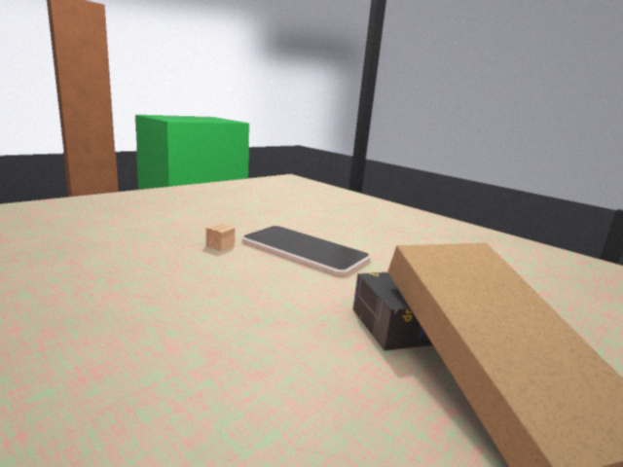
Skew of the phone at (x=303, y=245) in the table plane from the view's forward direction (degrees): 58
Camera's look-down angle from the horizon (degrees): 19
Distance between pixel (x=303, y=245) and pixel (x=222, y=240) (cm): 10.1
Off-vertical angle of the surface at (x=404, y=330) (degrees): 0
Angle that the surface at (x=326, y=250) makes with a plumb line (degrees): 90
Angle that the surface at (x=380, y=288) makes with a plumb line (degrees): 89
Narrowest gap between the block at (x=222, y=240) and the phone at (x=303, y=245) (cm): 1.4
